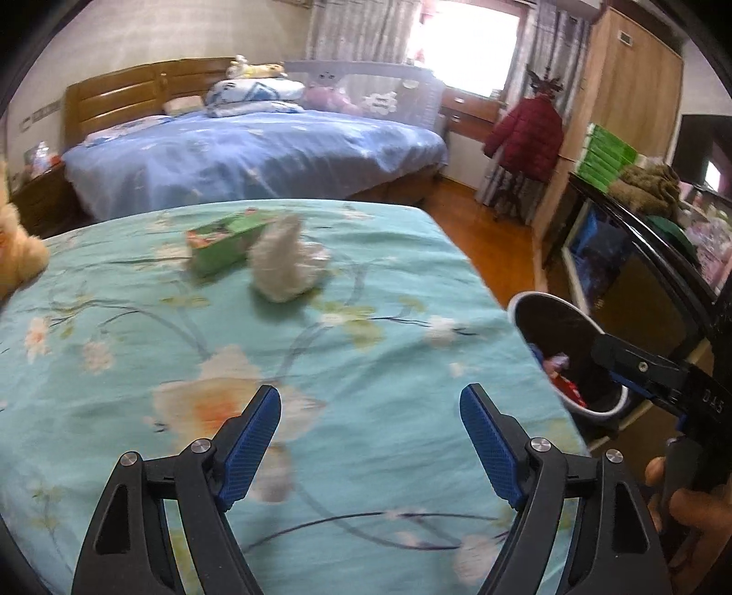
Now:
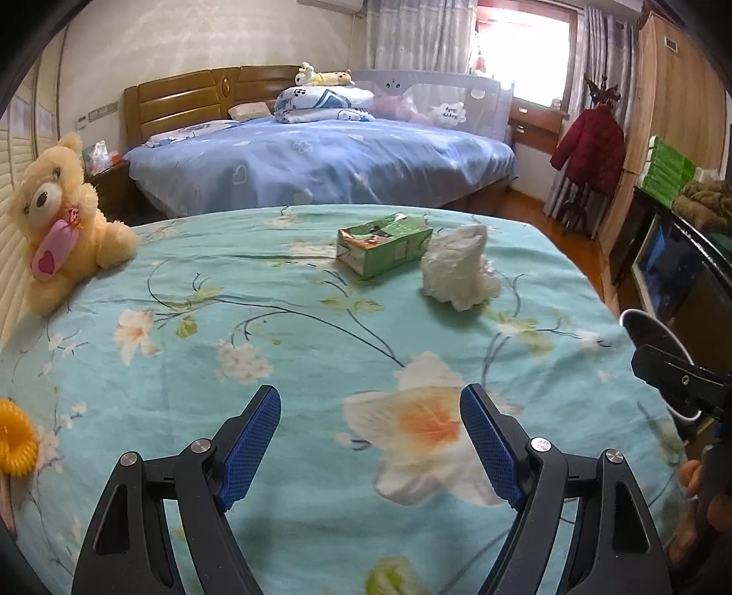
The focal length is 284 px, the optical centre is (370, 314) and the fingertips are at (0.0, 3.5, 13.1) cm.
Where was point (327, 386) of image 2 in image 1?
[148, 376]
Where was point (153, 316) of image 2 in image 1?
[49, 322]
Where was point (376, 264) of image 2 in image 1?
[212, 261]
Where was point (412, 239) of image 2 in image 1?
[252, 234]
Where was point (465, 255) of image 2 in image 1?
[275, 246]
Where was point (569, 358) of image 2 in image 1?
[403, 349]
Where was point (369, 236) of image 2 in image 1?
[211, 235]
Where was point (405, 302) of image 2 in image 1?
[232, 296]
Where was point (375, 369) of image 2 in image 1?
[186, 361]
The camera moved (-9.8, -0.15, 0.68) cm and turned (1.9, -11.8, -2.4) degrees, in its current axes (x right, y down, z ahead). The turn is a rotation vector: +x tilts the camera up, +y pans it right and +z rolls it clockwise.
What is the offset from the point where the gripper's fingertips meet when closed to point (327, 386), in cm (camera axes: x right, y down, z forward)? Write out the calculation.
In image 1: (148, 376)
Lens distortion: too large to triangulate
Depth by eye ≈ 16.9 cm
Right of the camera = (x - centre x) × depth / focal length = (327 - 370) × 16.9 / 284 = -2.6 cm
Down from the camera = (y - centre y) × depth / focal length = (386 - 314) × 16.9 / 284 = 4.3 cm
Offset = (right, down, depth) - fingertips = (-2.6, 4.3, 16.9) - (0.0, 3.5, 13.1) = (-2.6, 0.8, 3.8) cm
If I closed now, would that point be between the fingertips? no
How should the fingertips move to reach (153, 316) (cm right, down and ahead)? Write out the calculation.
In image 1: (49, 322)
Lens distortion: too large to triangulate
Depth by eye ≈ 19.8 cm
Right of the camera ≈ -19.4 cm
Down from the camera ≈ 0.2 cm
Offset = (right, down, depth) - fingertips = (-19.4, 0.2, 19.8) - (0.0, 3.5, 13.1) = (-19.4, -3.3, 6.7) cm
If I closed now, would that point be between the fingertips? no
